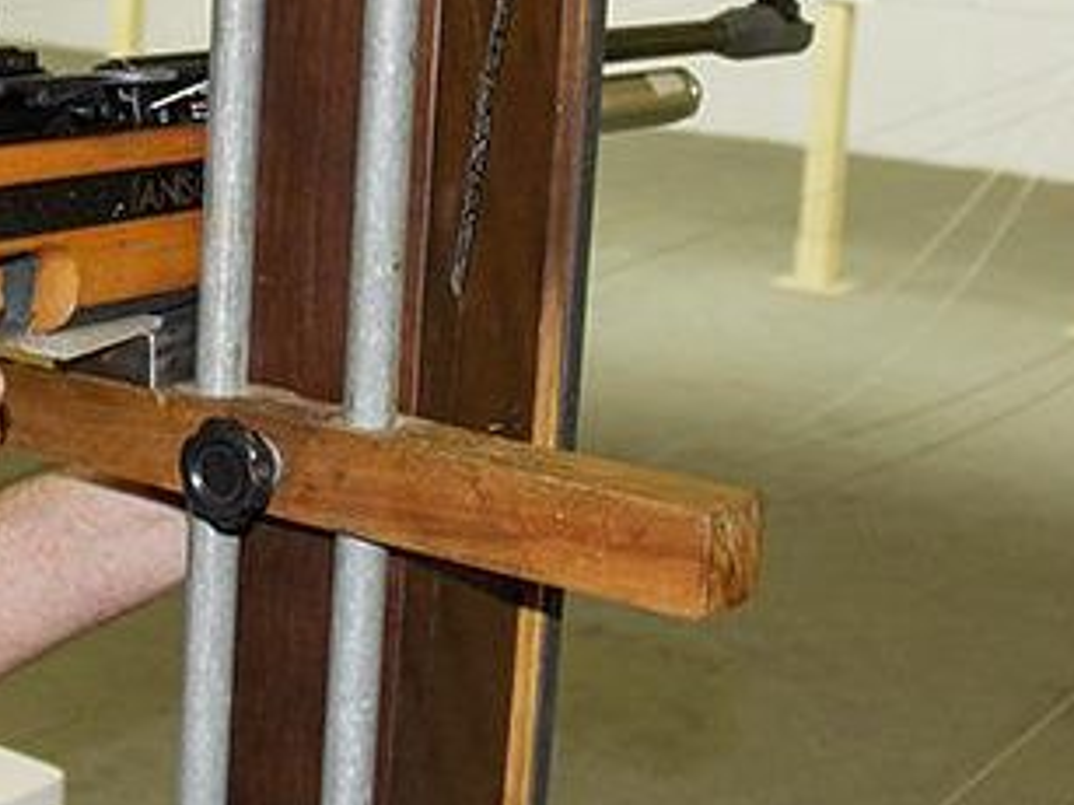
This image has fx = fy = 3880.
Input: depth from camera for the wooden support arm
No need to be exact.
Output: About 5 feet.
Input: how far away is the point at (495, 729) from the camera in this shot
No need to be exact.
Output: About 5 feet.
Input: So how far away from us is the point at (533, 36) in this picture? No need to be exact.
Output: About 5 feet.
